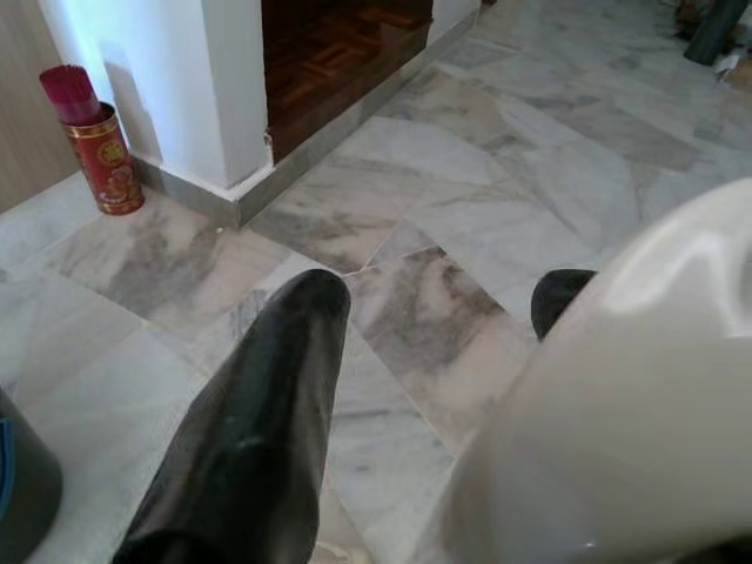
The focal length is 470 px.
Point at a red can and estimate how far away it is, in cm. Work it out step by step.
Pixel: (98, 143)
Opposite edges: (84, 172), (128, 153)
Span in the image = sqrt((128 - 84)^2 + (172 - 153)^2) = 48 px
Actual span ≈ 9.7 cm
Depth = focal length * actual span / span in the image = 470 * 9.7 / 48 = 95.0 cm
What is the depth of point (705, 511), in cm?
6.3
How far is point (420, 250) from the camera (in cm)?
113.6
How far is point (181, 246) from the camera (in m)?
1.043
